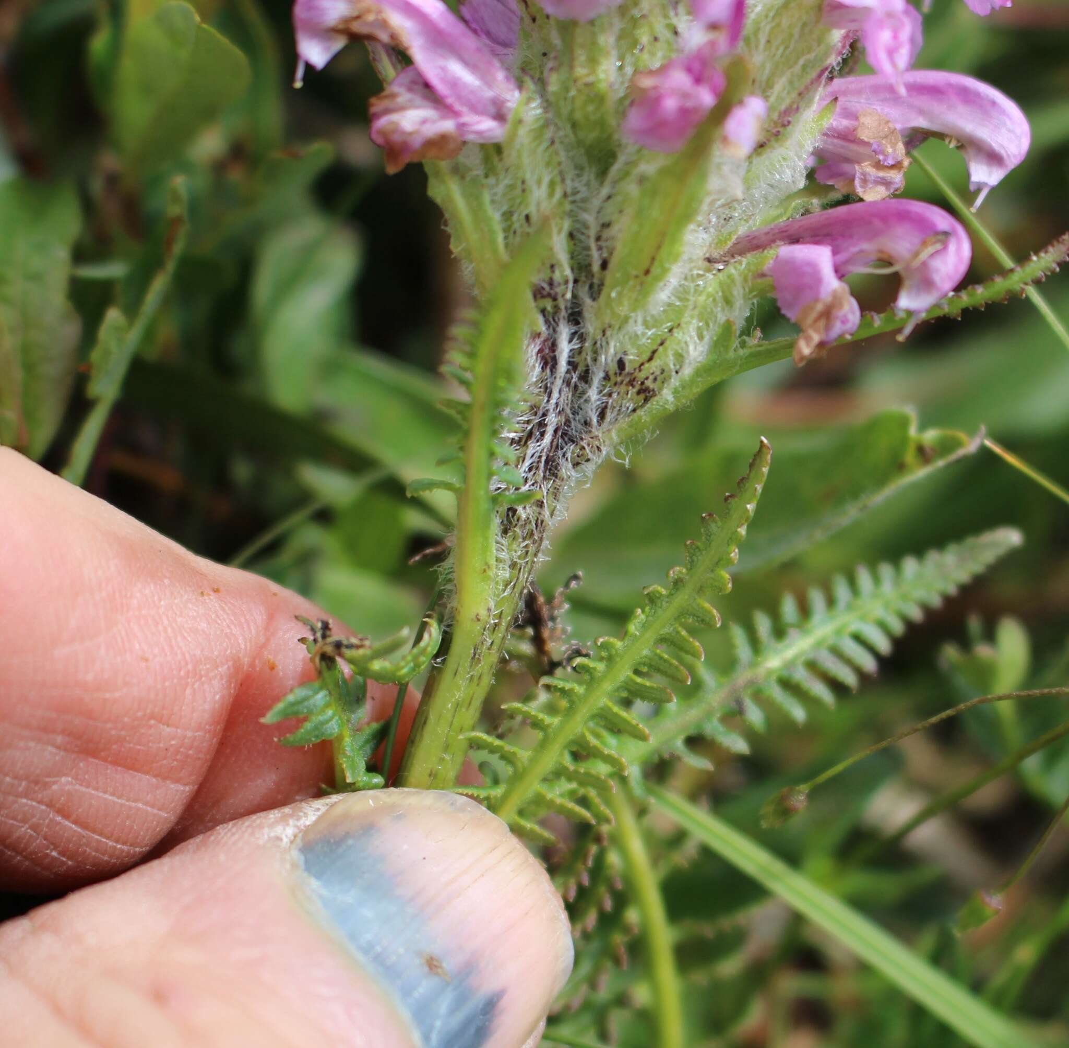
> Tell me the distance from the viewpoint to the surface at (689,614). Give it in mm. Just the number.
104
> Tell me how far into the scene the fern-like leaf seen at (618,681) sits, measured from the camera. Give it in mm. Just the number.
104
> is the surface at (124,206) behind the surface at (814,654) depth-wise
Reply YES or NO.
YES.
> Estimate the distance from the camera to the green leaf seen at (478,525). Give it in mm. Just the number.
98
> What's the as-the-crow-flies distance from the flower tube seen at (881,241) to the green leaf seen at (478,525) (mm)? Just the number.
30
